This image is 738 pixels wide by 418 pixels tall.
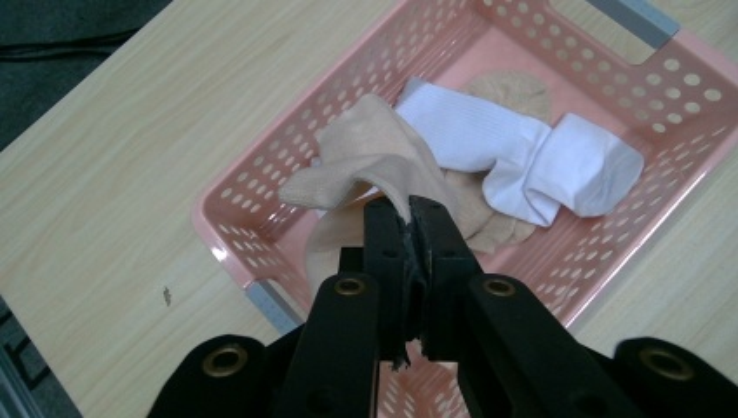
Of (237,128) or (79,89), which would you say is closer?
(237,128)

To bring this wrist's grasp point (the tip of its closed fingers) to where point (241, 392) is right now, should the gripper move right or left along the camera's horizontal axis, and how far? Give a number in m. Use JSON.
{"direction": "left", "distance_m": 0.028}

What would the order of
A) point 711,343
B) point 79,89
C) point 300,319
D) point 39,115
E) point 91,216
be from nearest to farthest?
point 300,319 → point 711,343 → point 91,216 → point 79,89 → point 39,115

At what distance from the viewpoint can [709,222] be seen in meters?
0.288

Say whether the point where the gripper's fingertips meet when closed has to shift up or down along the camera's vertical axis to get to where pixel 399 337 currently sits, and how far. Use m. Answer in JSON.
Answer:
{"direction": "down", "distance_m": 0.022}

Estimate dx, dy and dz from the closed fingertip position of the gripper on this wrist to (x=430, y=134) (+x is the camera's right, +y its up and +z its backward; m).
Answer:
(0.040, 0.065, -0.186)

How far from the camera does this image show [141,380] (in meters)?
0.303

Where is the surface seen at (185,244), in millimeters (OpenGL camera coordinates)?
(-155, -31, -320)

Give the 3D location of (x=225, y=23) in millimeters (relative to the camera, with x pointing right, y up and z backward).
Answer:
(-135, 176, -357)

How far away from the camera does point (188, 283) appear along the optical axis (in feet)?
1.029

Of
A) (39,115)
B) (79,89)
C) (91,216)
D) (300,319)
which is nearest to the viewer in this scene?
(300,319)

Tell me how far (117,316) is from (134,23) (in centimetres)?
115.1

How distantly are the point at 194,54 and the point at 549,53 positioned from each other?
0.316 meters

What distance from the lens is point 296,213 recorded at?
313mm

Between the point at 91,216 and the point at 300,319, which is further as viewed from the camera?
the point at 91,216

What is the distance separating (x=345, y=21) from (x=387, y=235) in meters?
0.311

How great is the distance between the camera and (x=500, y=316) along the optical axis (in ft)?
0.213

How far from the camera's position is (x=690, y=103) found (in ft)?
0.819

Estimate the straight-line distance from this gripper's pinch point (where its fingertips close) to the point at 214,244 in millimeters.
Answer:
158

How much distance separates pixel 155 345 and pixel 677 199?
0.381m

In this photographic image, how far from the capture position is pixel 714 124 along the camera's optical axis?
24.0 cm

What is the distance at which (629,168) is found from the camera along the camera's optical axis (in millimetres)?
283

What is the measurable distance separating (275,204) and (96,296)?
17.5cm

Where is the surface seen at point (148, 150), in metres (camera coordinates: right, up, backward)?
(-0.198, 0.052, -0.339)

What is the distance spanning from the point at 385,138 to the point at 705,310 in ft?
0.941

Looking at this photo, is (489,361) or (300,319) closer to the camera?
(489,361)

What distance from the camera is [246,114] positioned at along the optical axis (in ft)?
1.107
